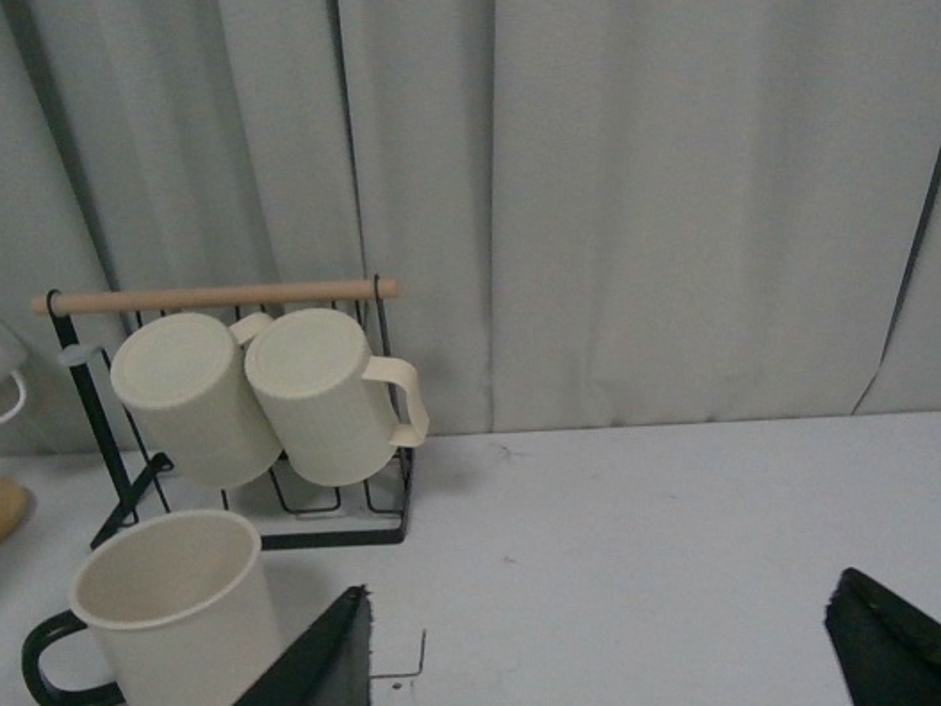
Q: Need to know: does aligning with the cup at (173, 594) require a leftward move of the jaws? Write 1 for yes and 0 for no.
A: 1
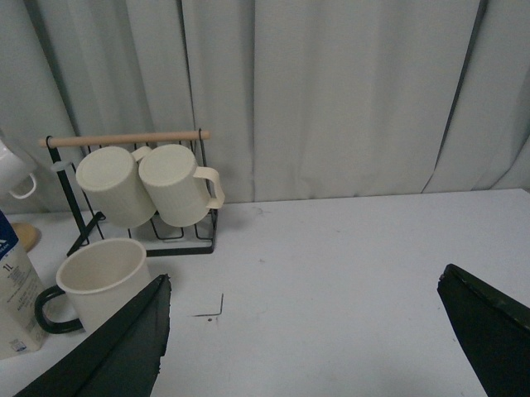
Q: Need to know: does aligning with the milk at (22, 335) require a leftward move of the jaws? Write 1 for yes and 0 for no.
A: 1
